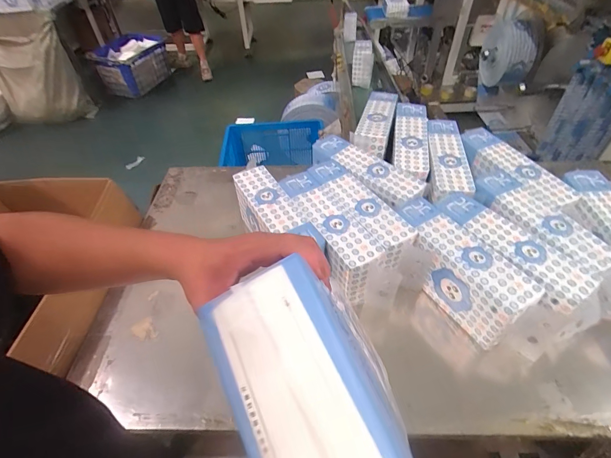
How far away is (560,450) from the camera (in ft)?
3.262

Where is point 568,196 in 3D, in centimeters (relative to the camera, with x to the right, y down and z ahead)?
(61.2, -7.4, 77.4)

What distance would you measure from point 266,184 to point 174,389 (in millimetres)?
483

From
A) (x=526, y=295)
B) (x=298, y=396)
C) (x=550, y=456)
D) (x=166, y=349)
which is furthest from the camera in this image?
(x=550, y=456)

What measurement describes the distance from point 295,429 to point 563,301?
63.5 centimetres

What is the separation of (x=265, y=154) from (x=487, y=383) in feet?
5.483

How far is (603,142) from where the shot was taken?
1421mm

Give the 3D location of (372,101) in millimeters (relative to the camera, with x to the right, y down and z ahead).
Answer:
(219, -415, 1084)

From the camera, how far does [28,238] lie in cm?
34.5

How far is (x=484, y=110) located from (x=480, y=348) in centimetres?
226.6

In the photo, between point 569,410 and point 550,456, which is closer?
point 569,410

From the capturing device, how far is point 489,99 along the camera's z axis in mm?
2394

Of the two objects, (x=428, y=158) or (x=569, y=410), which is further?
(x=428, y=158)

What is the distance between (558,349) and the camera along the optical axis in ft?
2.484

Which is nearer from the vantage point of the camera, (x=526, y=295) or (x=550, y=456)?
(x=526, y=295)

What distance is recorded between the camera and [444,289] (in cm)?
71.0

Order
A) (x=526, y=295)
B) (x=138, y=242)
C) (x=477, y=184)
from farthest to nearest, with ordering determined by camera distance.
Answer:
(x=477, y=184)
(x=526, y=295)
(x=138, y=242)

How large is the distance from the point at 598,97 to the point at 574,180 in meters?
1.040

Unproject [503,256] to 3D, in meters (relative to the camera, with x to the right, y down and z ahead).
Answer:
(0.393, 0.055, 0.661)

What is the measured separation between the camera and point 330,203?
0.767 m

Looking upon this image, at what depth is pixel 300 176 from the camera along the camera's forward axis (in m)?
0.829

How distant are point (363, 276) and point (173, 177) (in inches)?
28.82

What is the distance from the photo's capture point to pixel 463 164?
85.1cm
